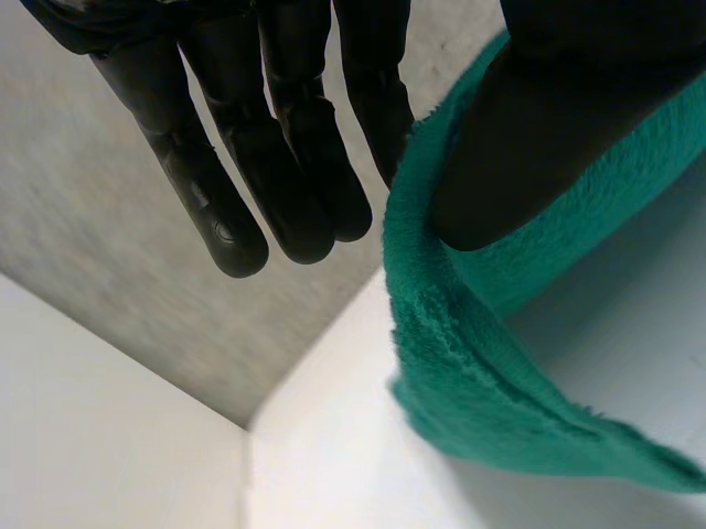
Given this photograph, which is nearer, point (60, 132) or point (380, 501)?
point (380, 501)

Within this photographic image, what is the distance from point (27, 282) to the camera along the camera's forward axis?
0.62 metres

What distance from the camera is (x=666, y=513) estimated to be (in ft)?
0.72

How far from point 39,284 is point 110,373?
0.17 meters

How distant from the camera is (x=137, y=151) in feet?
2.05

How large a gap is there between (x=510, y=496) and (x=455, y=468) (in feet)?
0.18

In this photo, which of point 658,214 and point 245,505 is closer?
point 658,214

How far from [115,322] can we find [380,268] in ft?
1.41

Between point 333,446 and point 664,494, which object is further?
point 333,446

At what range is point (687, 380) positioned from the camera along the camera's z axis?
0.25 metres

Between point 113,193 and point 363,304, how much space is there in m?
0.41

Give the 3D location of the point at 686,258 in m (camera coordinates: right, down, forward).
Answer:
(0.233, -0.007, 0.300)

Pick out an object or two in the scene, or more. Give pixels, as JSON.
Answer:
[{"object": "towel", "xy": [463, 376]}]

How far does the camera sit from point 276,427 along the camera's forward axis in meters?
0.64

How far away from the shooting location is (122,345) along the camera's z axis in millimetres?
674

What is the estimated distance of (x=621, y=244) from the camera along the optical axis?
35.4 centimetres

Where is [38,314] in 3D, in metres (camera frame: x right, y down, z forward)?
(-0.441, 0.065, 0.599)

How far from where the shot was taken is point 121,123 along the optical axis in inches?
24.15
